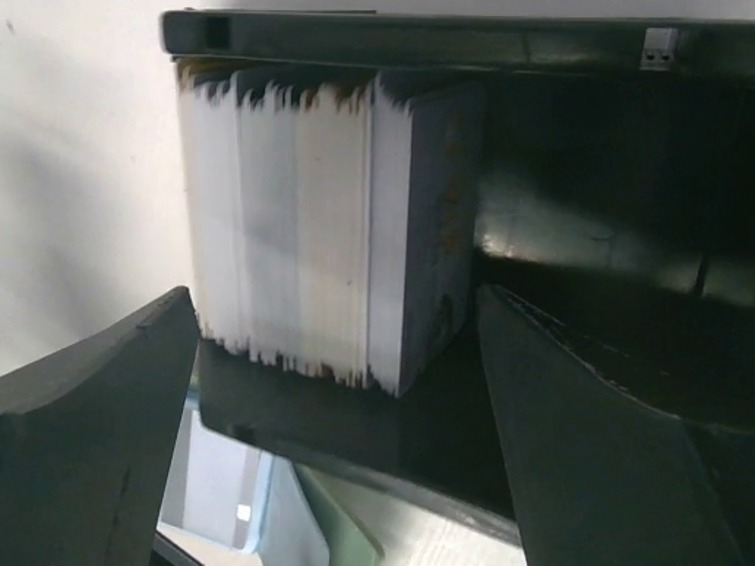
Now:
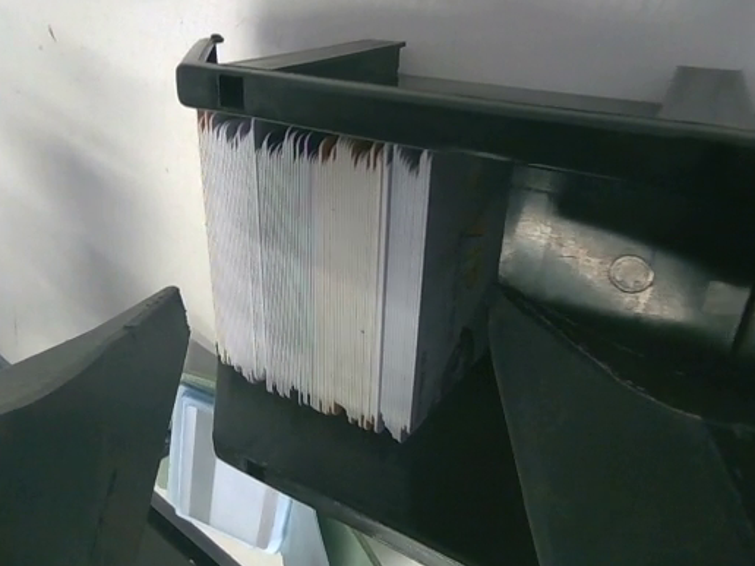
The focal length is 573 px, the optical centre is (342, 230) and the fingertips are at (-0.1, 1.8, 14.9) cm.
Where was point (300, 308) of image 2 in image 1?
[283, 266]
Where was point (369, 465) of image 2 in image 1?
[360, 420]
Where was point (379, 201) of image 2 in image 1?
[363, 144]
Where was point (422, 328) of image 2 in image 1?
[408, 278]
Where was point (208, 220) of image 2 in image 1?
[189, 185]
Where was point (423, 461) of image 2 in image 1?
[414, 413]
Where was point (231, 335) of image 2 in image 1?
[213, 306]
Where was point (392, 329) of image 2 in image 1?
[379, 278]
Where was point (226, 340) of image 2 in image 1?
[207, 312]
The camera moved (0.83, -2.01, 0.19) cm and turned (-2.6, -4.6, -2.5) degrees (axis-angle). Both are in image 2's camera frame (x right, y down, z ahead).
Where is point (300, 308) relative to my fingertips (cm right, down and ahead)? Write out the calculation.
In image 1: (283, 266)
Lens distortion: small
Without the rotation = (283, 266) rotated by (2.6, 4.6, 2.5) degrees = (328, 238)
Shift in y = 238 - 308 = -70 px
Pixels from centre = 238 - 230 = 8 px
Depth = (focal length × move down - pixels from centre × move ahead) / shift = (573 × (-2.01) - 8 × 0.19) / (-70) = (-1151.73 - 1.52) / (-70) = -1153.25 / (-70) = 16.5 cm
Right of the camera = (x - centre x) × depth / focal length = (300 - 342) × 16.5 / 573 = -1.2 cm
Down from the camera = (y - centre y) × depth / focal length = (308 - 230) × 16.5 / 573 = 2.2 cm
Offset = (right, down, depth) - fingertips = (-1.2, 2.2, 16.5) - (-0.1, 1.8, 14.9) = (-1.1, 0.4, 1.6) cm
Between the fingers? maybe
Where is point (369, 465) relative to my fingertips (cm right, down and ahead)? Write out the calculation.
In image 1: (360, 420)
Lens distortion: small
Without the rotation = (360, 420) rotated by (2.6, 4.6, 2.5) degrees = (398, 394)
Shift in y = 394 - 465 = -71 px
Pixels from centre = 394 - 230 = 164 px
Depth = (focal length × move down - pixels from centre × move ahead) / shift = (573 × (-2.01) - 164 × 0.19) / (-71) = (-1151.73 - 31.16) / (-71) = -1182.89 / (-71) = 16.7 cm
Right of the camera = (x - centre x) × depth / focal length = (369 - 342) × 16.7 / 573 = 0.8 cm
Down from the camera = (y - centre y) × depth / focal length = (465 - 230) × 16.7 / 573 = 6.8 cm
Offset = (right, down, depth) - fingertips = (0.8, 6.8, 16.7) - (-0.1, 1.8, 14.9) = (0.9, 5.0, 1.8) cm
Between the fingers? no
